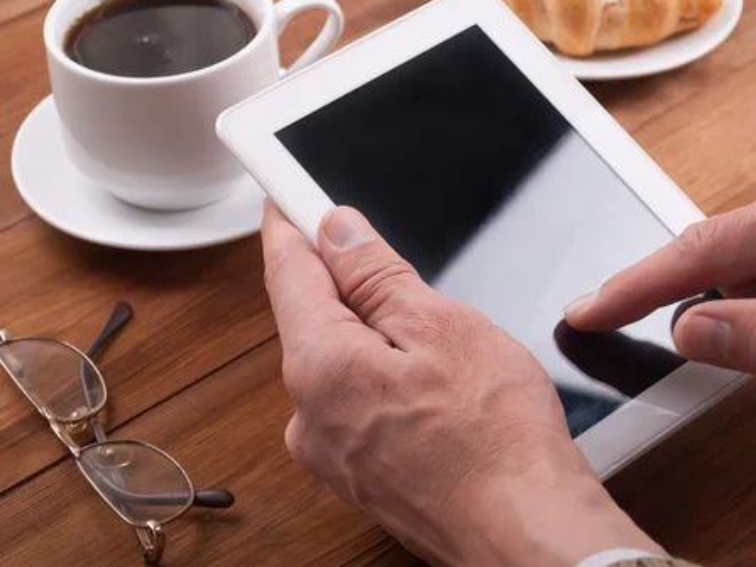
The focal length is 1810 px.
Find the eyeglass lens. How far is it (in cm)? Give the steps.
Location: (137, 481)
Opposite edges: (82, 452), (188, 506)
Span in pixels = √((188 − 82)² + (506 − 452)²) = 119 px
Actual span ≈ 4.5 cm
Depth = focal length × actual span ÷ span in pixels = 1810 × 4.5 ÷ 119 = 68.4 cm
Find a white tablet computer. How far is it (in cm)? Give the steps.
Location: (493, 198)
Opposite edges: (330, 56), (711, 401)
Span in pixels = √((711 − 330)² + (401 − 56)²) = 514 px
Actual span ≈ 20.4 cm
Depth = focal length × actual span ÷ span in pixels = 1810 × 20.4 ÷ 514 = 71.8 cm
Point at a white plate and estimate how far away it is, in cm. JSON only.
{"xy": [650, 53], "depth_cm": 86.2}
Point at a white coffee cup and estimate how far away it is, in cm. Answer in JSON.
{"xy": [168, 109], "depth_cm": 73.3}
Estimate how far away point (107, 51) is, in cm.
75.5
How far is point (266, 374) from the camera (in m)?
0.729
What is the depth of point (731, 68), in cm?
86.6
